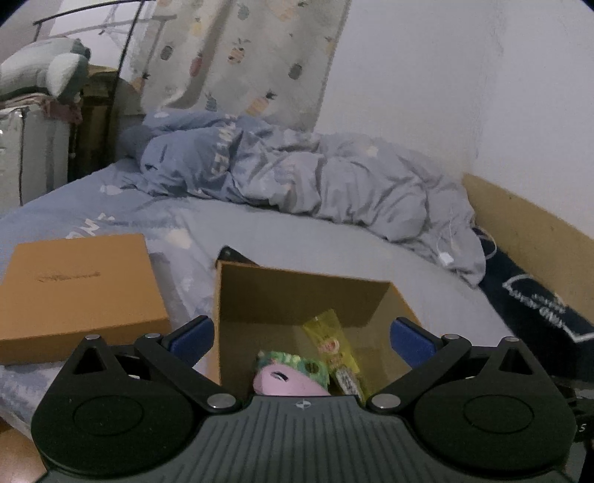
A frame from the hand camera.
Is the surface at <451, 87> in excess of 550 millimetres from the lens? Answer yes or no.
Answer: Yes.
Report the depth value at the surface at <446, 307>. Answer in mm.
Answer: 612 millimetres.
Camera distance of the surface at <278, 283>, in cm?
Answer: 35.5 centimetres.
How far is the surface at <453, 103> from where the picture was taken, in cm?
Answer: 113.8 centimetres.
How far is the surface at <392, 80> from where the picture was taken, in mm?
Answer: 1093 millimetres.
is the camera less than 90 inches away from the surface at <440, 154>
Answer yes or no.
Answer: Yes.
